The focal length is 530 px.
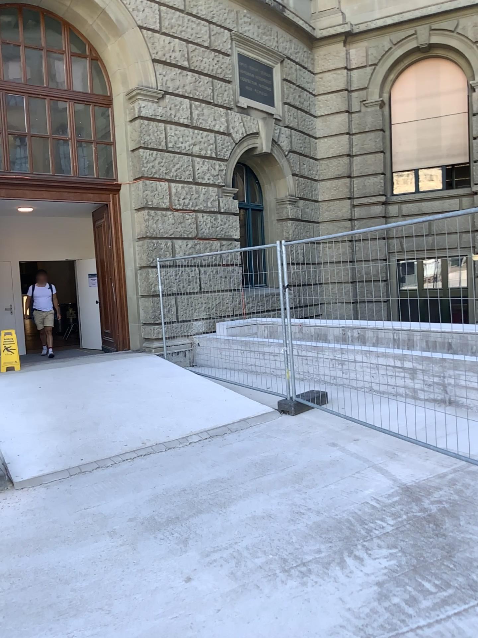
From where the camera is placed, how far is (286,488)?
4.03 m

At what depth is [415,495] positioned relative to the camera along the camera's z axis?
372 centimetres

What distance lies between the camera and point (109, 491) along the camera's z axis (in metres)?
4.23

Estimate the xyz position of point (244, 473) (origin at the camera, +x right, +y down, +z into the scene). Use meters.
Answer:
(0.05, 1.34, 4.38)

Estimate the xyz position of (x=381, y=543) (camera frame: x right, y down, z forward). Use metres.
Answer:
(0.84, 1.36, 3.12)

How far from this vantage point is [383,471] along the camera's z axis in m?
4.22

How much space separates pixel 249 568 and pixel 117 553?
0.86m

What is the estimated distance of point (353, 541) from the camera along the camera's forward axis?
10.4 feet

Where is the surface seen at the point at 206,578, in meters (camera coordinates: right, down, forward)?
(-0.17, 1.46, 2.92)

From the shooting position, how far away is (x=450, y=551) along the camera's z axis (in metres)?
2.99

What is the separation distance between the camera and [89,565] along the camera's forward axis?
3.15 m

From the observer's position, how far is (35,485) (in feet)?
14.5

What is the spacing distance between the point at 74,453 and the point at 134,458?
542 mm

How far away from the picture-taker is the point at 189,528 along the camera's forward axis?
3.51 m
